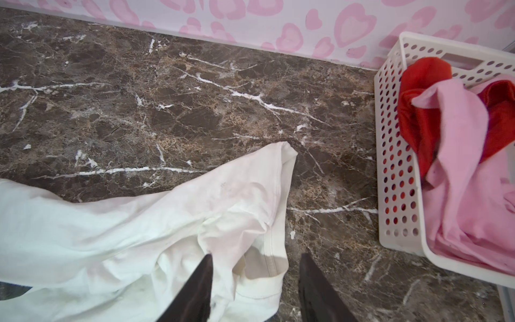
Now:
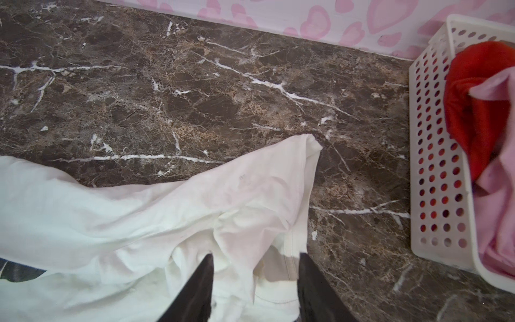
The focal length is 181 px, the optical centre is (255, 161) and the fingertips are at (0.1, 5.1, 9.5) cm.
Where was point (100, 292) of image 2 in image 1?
[88, 302]
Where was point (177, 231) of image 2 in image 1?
[162, 239]
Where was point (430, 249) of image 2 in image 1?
[393, 240]
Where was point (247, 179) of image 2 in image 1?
[228, 186]
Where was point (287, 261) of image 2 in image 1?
[267, 260]
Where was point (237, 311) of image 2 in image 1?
[220, 309]
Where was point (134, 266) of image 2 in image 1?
[121, 275]
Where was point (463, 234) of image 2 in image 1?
[416, 224]
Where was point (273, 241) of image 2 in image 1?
[254, 242]
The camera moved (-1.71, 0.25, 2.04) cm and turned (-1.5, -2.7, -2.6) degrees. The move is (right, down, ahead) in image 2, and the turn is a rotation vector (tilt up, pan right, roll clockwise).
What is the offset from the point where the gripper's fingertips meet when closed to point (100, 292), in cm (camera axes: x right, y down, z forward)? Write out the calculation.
Same point in image 1: (88, 302)
Lens distortion: small
Without the rotation = (88, 302) rotated by (1.5, 2.7, 2.6) degrees = (100, 282)
Shift in y = 282 - 292 = -10 px
Pixels from centre = 282 - 161 = 121 px
Depth = (focal length * move down - pixels from centre * move ahead) / shift = (181 * 0.25 - 121 * 2.04) / (-10) = (45.25 - 246.84) / (-10) = -201.59 / (-10) = 20.2 cm
Right of the camera: about -17.4 cm
Down from the camera: about 13.7 cm
Offset = (right, down, depth) - fingertips = (-17.4, 13.7, 20.2) - (0.1, 5.1, 9.5) = (-17.5, 8.6, 10.7) cm
Between the fingers? no
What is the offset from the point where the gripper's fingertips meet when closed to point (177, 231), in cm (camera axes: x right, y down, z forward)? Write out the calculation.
Same point in image 1: (162, 239)
Lens distortion: small
Without the rotation = (162, 239) rotated by (1.5, 2.7, 2.6) degrees = (170, 228)
Shift in x = 170 - 177 = -7 px, too small to triangulate
Estimated depth: about 20.2 cm
Right of the camera: about -8.8 cm
Down from the camera: about 7.3 cm
Offset = (right, down, depth) - fingertips = (-8.8, 7.3, 20.2) - (0.1, 5.1, 9.5) = (-8.9, 2.2, 10.7) cm
Between the fingers? no
